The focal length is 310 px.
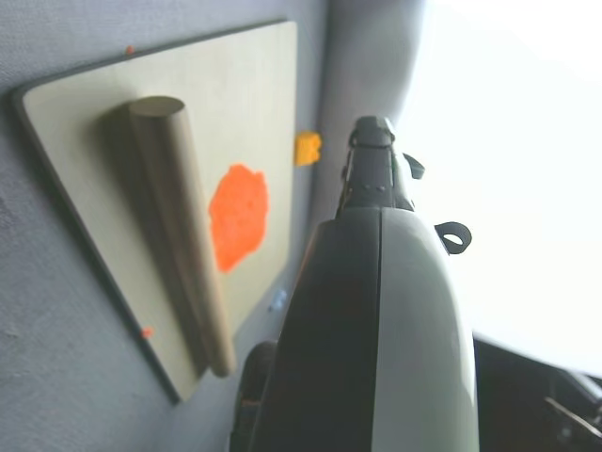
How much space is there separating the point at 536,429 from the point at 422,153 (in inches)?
17.64

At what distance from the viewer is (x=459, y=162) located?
0.386m

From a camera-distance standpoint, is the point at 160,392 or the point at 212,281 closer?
the point at 212,281

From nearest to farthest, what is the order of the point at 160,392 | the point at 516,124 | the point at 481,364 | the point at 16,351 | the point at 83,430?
1. the point at 16,351
2. the point at 83,430
3. the point at 160,392
4. the point at 516,124
5. the point at 481,364

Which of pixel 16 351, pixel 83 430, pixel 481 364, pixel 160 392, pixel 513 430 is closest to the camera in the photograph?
pixel 16 351

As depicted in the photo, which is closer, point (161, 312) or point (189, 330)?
point (161, 312)

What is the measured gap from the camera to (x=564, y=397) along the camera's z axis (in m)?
0.462

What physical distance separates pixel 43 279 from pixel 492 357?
67.2 cm

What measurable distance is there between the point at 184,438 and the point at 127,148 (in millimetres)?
341

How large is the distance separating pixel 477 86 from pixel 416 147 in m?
0.095

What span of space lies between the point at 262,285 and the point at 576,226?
41.3 cm

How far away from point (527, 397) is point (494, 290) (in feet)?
0.628

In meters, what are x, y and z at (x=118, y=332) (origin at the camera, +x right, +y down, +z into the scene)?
(-0.136, 0.063, 0.198)

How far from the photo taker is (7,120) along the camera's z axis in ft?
0.356

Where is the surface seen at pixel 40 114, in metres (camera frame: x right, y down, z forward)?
(-0.110, -0.048, 0.113)

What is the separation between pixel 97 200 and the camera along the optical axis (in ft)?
0.481

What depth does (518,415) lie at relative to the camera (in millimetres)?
479

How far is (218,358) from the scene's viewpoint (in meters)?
0.299

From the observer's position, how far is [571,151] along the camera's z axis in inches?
13.24

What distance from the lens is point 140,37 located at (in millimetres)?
146

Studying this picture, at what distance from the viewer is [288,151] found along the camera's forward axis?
0.331 metres

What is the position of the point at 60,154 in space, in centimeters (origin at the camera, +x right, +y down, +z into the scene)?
(-11.2, -3.5, 12.4)

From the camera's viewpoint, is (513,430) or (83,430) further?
(513,430)
